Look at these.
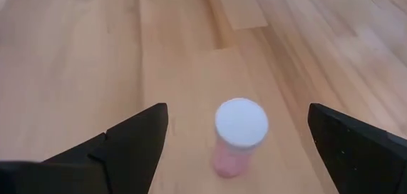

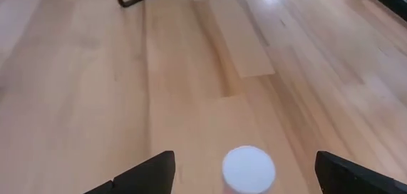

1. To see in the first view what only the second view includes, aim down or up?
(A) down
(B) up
(B) up
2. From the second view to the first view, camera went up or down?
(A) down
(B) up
(A) down
